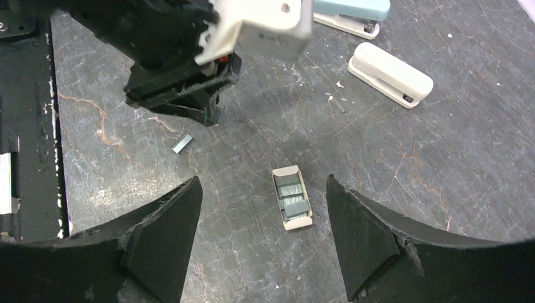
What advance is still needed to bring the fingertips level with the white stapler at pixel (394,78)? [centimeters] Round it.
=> Close to 20 cm.
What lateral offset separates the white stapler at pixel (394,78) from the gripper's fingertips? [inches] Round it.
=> About 6 in right, I think.
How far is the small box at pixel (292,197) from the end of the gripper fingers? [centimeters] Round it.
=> Estimated at 16 cm.
